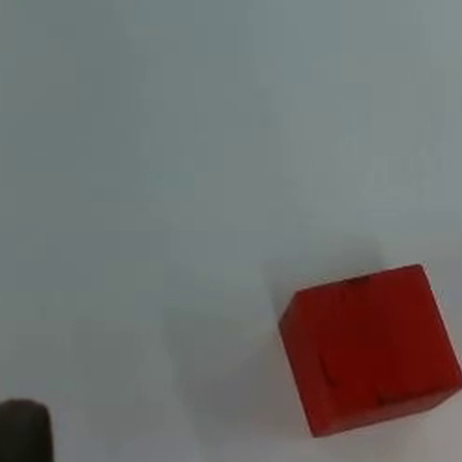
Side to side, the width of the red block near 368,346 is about 6.5 centimeters.
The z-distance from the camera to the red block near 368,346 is 41.4 centimeters.
